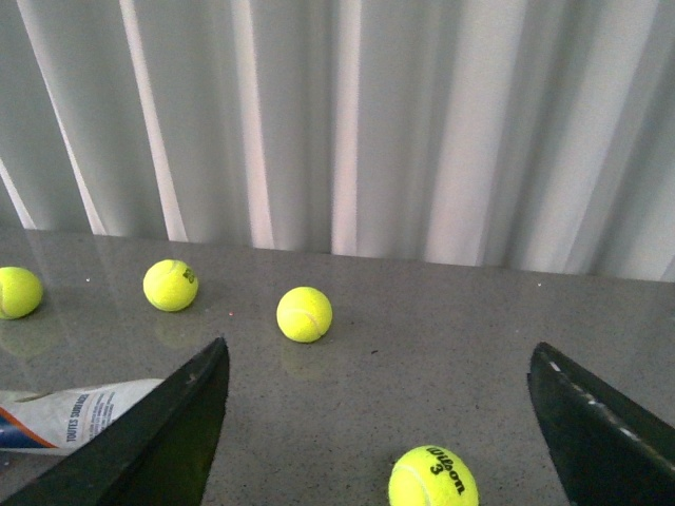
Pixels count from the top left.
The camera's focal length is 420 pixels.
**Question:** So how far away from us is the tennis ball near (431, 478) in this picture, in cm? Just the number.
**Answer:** 30.3

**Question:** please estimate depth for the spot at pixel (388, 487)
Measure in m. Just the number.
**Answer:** 0.363

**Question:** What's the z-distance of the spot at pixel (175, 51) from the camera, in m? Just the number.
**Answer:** 0.580

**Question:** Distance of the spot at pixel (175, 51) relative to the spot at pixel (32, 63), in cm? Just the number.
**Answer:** 23.6

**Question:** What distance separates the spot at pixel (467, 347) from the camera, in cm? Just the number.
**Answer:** 52.3

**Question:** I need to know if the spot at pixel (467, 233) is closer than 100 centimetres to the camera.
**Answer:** Yes.

